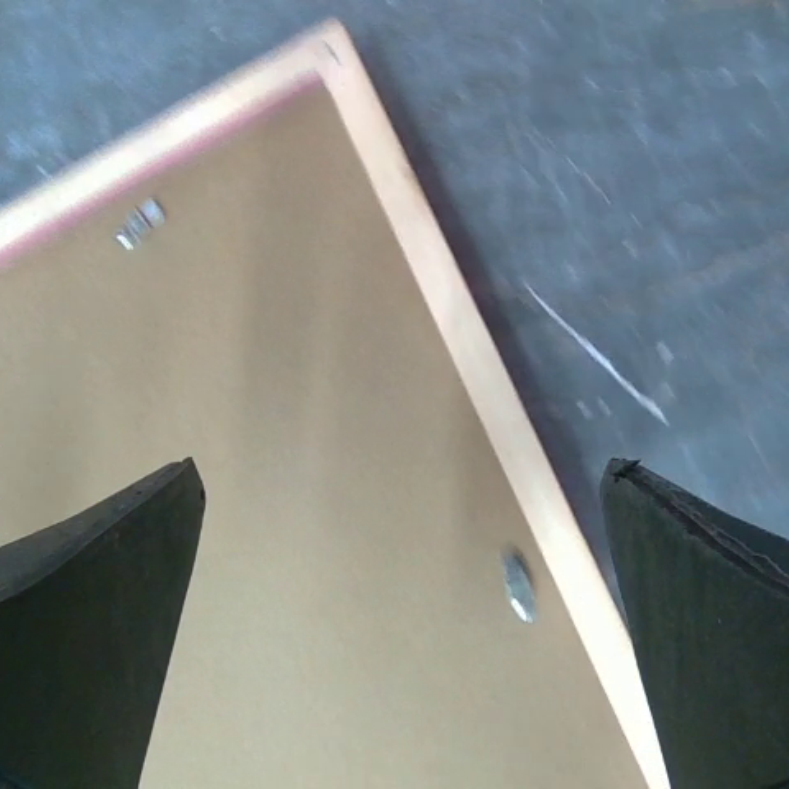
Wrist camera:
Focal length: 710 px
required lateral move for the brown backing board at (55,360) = left
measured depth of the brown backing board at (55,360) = 29.6 cm
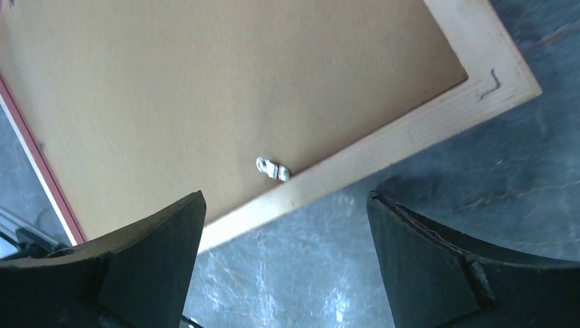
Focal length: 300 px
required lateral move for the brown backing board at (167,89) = left
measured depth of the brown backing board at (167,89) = 21.2 cm
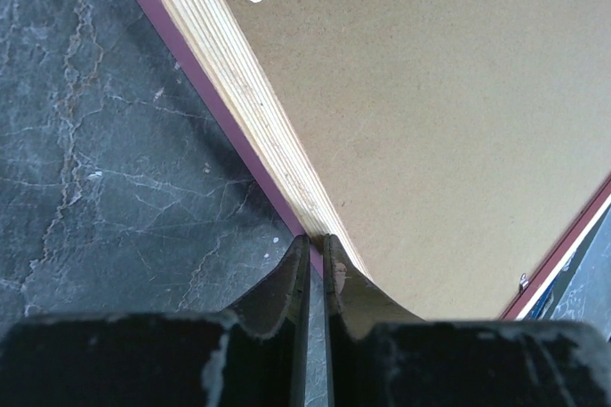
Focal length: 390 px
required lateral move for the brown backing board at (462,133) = right
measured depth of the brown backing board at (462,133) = 20.7 cm
